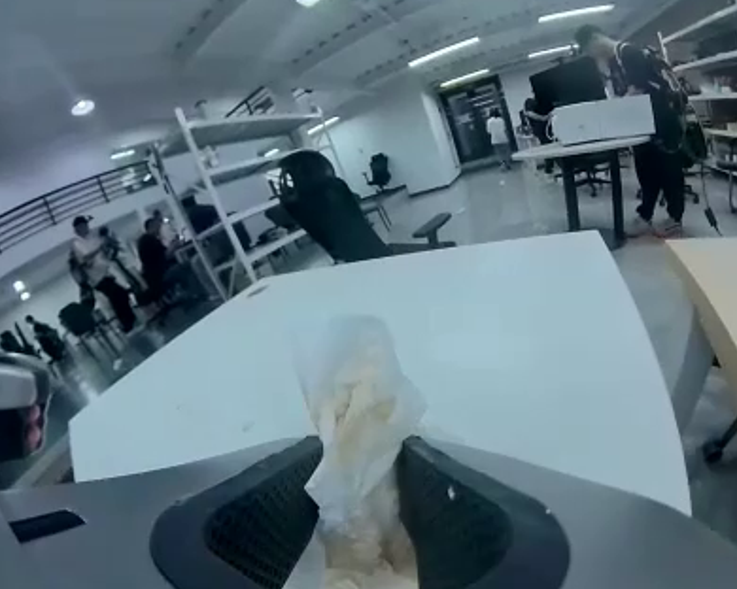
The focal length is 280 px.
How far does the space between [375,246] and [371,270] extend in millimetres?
637

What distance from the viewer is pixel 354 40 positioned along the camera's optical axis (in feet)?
10.11

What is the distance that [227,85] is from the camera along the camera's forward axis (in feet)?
9.67

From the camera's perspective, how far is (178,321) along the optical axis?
2.87 meters

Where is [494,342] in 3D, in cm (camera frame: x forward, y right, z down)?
(24.8, 11.5, 4.4)

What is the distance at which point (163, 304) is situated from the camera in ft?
10.59

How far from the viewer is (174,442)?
0.26 meters

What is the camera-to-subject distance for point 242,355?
39.6 centimetres

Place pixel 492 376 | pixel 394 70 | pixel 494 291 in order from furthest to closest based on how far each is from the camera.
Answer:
pixel 394 70 → pixel 494 291 → pixel 492 376

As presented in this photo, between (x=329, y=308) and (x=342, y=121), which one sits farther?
(x=342, y=121)

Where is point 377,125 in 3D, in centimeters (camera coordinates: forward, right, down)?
(541.9, 18.7, -348.6)

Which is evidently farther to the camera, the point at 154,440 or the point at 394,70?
the point at 394,70

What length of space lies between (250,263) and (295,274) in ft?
5.79

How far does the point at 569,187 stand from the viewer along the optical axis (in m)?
1.65

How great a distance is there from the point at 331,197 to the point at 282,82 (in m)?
3.72

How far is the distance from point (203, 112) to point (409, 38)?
12.041 feet

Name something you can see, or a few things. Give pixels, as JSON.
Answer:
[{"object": "crumpled white tissue", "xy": [358, 399]}]

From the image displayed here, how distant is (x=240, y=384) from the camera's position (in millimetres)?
326
